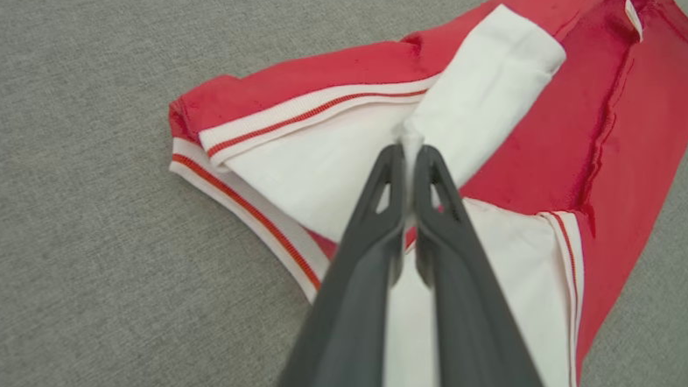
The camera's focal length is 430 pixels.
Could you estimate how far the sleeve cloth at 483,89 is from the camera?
0.146 meters

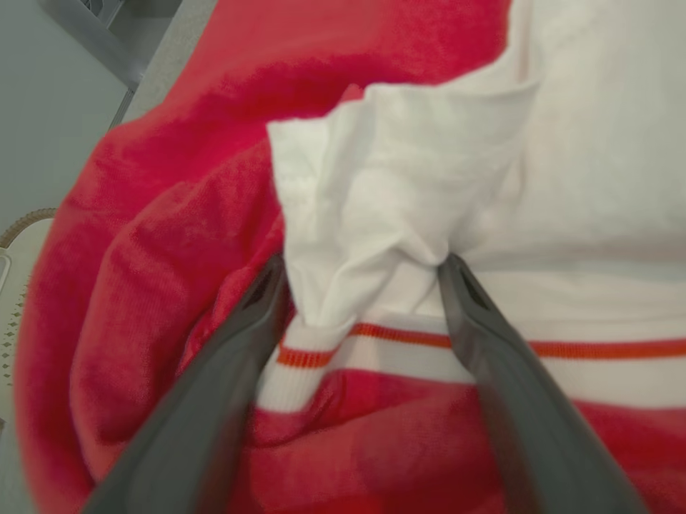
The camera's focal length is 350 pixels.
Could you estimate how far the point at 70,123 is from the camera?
0.479 meters

